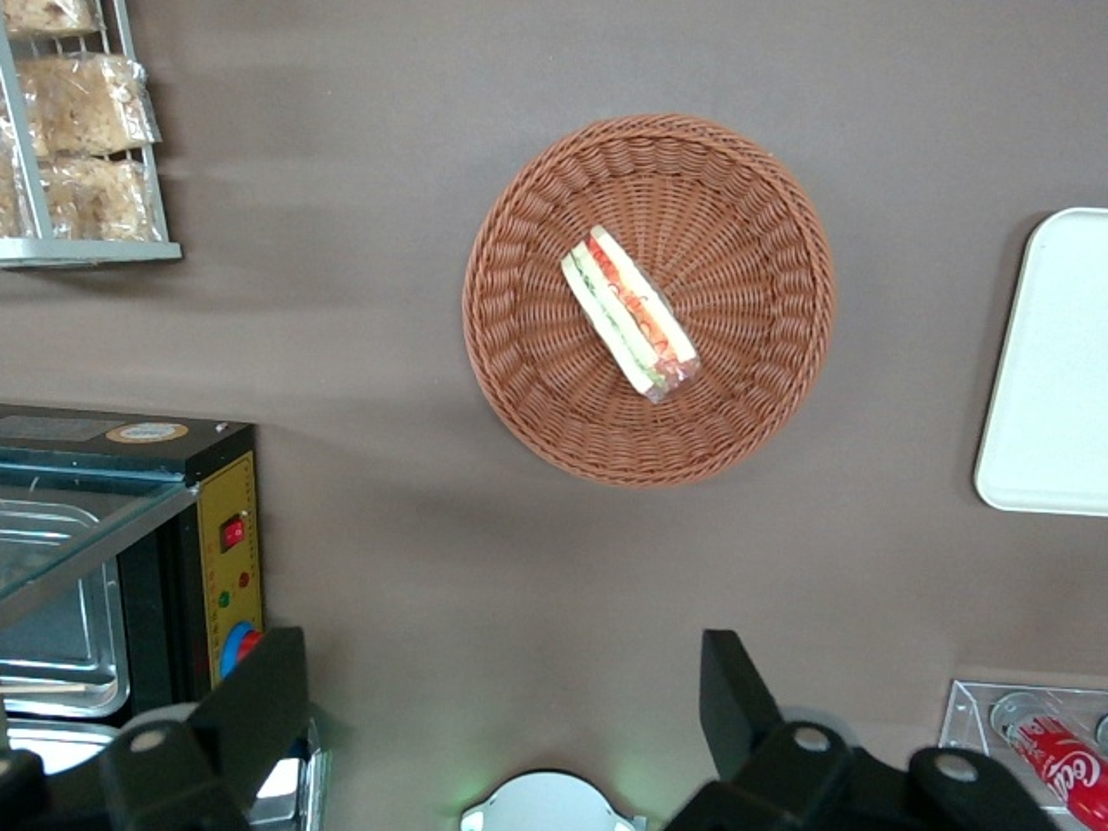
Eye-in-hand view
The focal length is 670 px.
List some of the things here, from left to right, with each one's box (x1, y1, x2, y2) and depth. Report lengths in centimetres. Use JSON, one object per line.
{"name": "gray metal rack", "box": [0, 0, 182, 268], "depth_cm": 42.9}
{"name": "black toaster oven", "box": [0, 405, 263, 725], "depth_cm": 53.0}
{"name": "metal baking tray", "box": [0, 559, 130, 718], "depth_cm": 58.0}
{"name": "metal baking tray", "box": [7, 718, 329, 831], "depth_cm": 66.4}
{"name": "packaged bread", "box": [17, 54, 159, 158], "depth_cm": 51.9}
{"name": "packaged bread", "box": [42, 158, 159, 241], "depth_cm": 53.2}
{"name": "brown wicker basket", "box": [464, 114, 834, 486], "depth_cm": 55.5}
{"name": "wrapped sandwich", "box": [561, 225, 699, 403], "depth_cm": 49.2}
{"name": "white tray", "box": [976, 208, 1108, 516], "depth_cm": 60.3}
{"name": "red soda can", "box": [990, 692, 1108, 831], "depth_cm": 59.4}

